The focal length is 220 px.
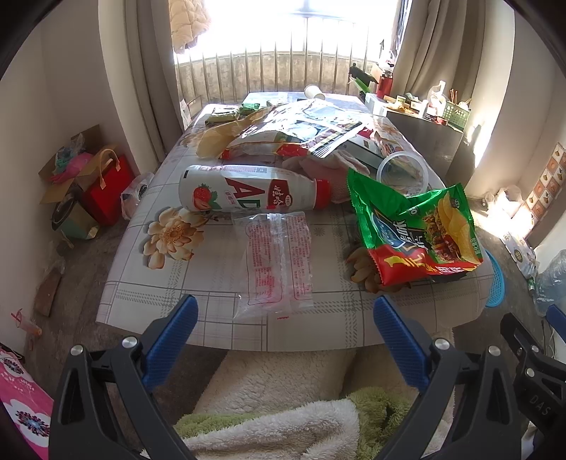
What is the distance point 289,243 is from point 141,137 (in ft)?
4.21

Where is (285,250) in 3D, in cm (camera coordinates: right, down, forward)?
(0.3, 1.1, 20.9)

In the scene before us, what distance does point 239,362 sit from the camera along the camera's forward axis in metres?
0.20

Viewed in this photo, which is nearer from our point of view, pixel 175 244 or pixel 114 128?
pixel 175 244

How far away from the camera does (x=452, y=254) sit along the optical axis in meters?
0.22

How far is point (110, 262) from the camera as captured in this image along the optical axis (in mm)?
778

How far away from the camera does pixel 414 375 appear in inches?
2.30

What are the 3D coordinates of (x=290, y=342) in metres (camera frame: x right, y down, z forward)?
(0.007, 0.100, 0.194)

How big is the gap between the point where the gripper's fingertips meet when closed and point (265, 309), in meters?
0.07

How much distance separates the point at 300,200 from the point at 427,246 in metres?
0.18

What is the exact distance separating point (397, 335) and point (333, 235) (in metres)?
0.20

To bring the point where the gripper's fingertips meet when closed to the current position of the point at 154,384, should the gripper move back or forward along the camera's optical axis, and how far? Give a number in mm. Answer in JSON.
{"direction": "back", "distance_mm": 76}

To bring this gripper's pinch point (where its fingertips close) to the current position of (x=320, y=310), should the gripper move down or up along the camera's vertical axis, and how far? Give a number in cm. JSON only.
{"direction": "down", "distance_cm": 3.8}

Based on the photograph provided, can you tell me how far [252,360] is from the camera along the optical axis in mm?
202

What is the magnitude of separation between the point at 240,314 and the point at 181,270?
9.1 cm

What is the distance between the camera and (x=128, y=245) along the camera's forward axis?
25.8 centimetres

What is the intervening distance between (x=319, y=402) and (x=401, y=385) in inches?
3.90

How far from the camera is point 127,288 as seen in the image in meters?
0.22

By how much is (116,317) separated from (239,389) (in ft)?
0.55

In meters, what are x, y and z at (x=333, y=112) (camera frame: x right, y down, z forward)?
(0.083, -0.207, 0.308)

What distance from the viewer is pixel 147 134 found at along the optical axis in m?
1.03

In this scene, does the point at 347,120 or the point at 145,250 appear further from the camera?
the point at 347,120

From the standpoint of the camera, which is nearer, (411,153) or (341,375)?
(341,375)

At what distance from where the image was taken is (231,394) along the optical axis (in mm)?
180

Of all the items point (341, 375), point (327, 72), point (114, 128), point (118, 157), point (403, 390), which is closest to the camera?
point (403, 390)

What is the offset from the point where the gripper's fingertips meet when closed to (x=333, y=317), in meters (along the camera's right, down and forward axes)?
(0.051, 0.044, 0.075)

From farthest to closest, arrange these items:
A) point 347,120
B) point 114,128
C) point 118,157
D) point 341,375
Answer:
1. point 118,157
2. point 114,128
3. point 347,120
4. point 341,375
